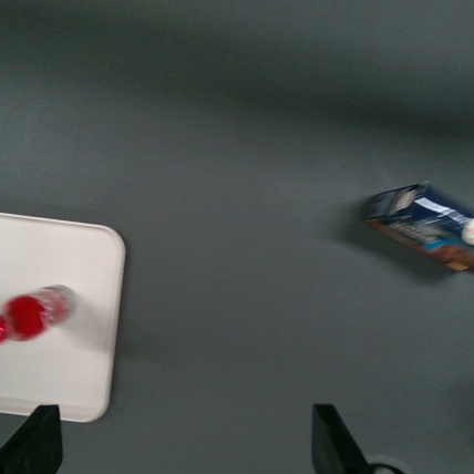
Identify whether the bottle at column 28, row 316 is left or right of the gripper in the image.
Answer: Left.
